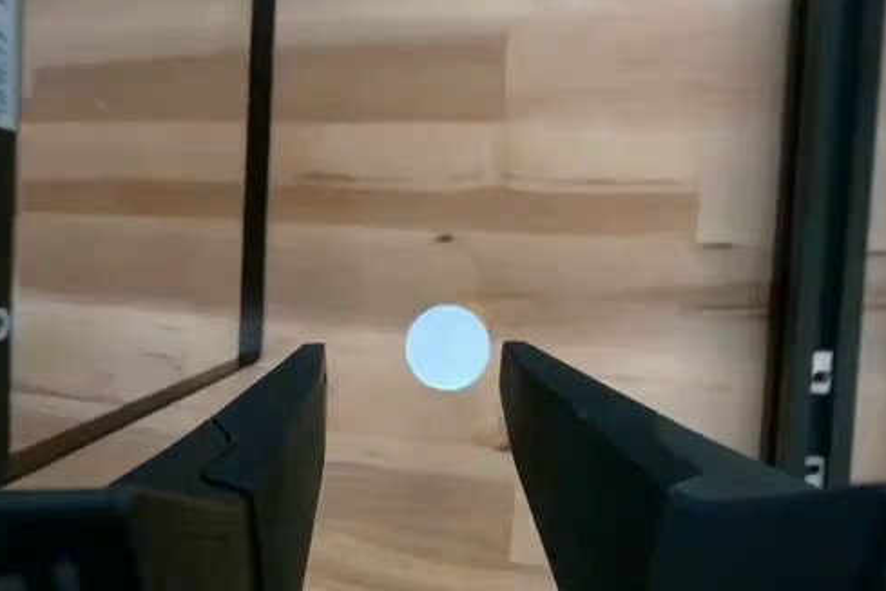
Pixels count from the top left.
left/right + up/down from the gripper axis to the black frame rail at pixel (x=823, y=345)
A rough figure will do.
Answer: right 0.15 m, down 0.04 m
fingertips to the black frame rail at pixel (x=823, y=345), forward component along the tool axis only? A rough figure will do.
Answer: about 0.08 m
